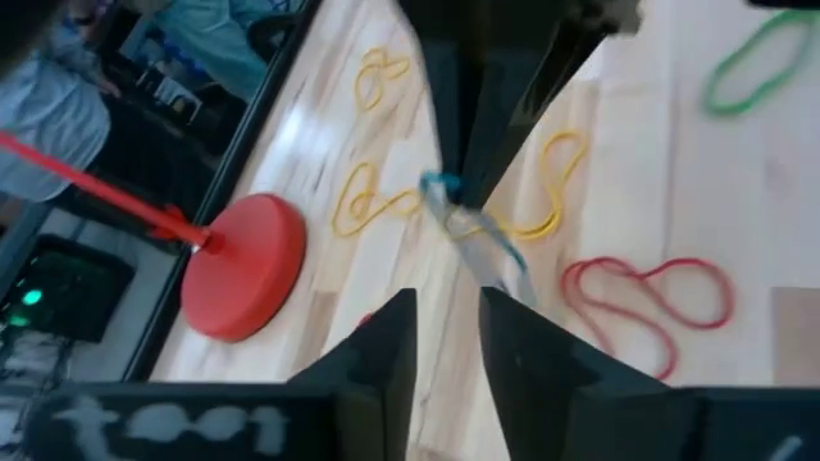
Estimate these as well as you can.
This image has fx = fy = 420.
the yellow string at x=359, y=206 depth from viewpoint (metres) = 0.367
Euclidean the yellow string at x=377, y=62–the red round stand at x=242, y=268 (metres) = 0.260
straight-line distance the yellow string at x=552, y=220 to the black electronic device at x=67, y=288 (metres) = 2.890
